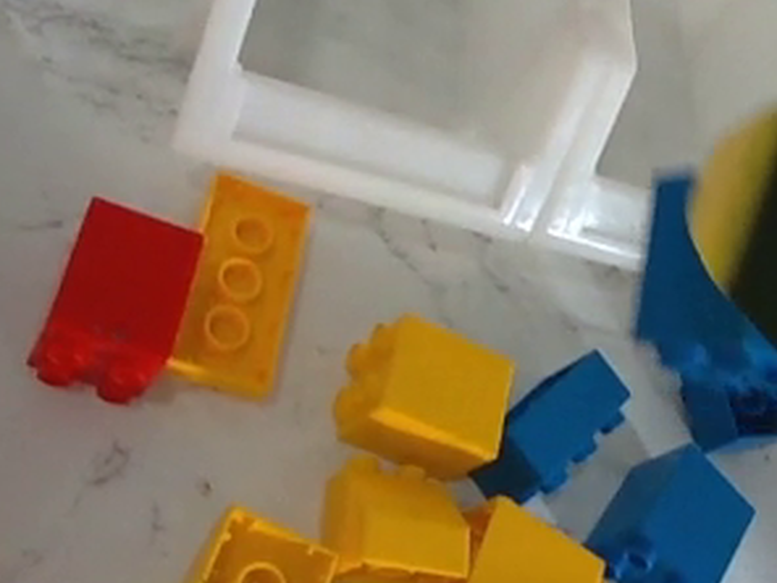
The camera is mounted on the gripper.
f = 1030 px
Q: Which piece, right or left, would the blue brick at 570,408 land in if the picture were sliced top to bottom at a point between the red lego at 114,316 and the blue brick at 570,408?
A: Right
Q: If you sort the blue brick at 570,408 and the yellow brick at 423,400 by negative x ascending, which is at index 0, the yellow brick at 423,400 or the blue brick at 570,408?
A: The blue brick
Q: When handing tools across in bottom-to-top image order, which of the red lego at 114,316 or the blue brick at 570,408 passes over first?
A: The blue brick
Q: Suppose something hits the red lego at 114,316 on the side opposite the yellow brick at 423,400. Does the red lego at 114,316 move left or right in the image?
A: Right
